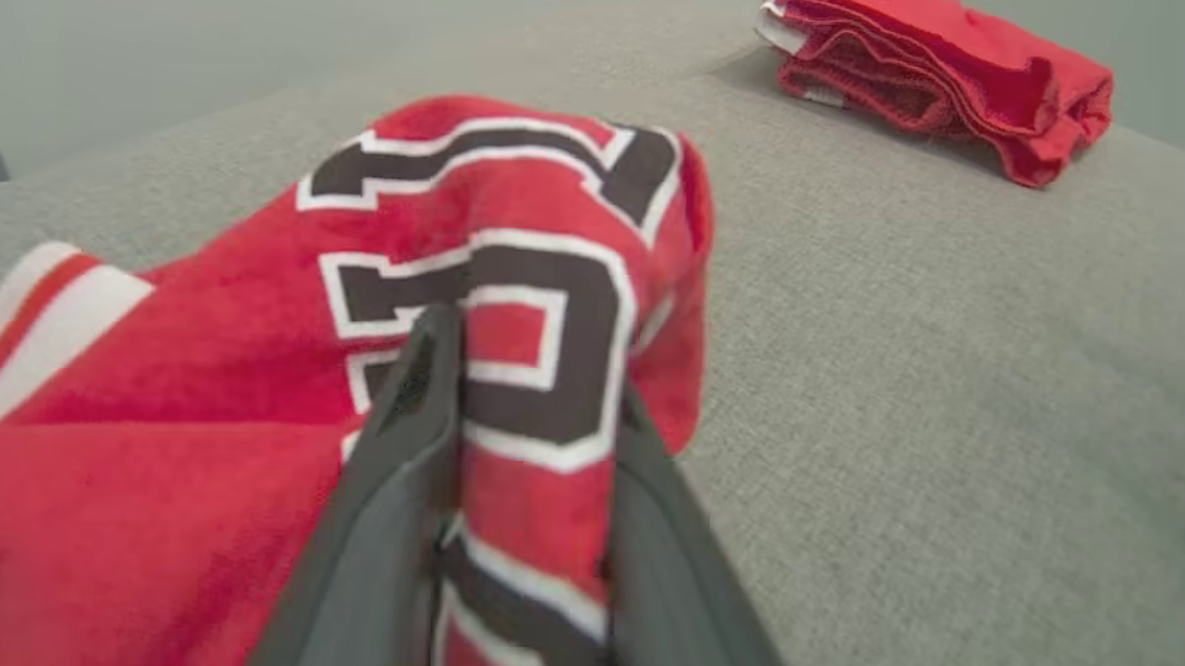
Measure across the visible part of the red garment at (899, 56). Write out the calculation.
Real size ≈ 16.0 cm
Edge pixels: (783, 11), (1101, 136)
Apparent size = sqrt((1101 - 783)^2 + (136 - 11)^2) = 342 px
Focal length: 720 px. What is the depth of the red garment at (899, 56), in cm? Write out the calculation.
Depth = focal length * real size / apparent size = 720 * 16.0 / 342 = 33.7 cm
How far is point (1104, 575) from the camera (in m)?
0.172
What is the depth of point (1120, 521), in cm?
18.5
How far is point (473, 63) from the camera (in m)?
0.385
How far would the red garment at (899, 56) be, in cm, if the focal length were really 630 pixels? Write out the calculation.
Depth = focal length * real size / apparent size = 630 * 16.0 / 342 = 29.5 cm
